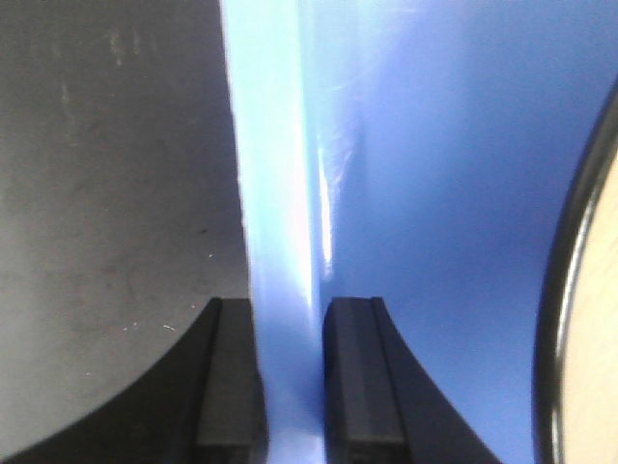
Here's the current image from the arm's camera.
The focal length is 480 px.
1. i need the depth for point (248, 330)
About 0.094 m.
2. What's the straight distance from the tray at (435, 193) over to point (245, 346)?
About 0.076 m.
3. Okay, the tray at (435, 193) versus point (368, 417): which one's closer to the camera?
Point (368, 417).
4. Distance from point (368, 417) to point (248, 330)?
About 0.031 m.
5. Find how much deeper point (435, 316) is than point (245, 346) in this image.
About 0.060 m.
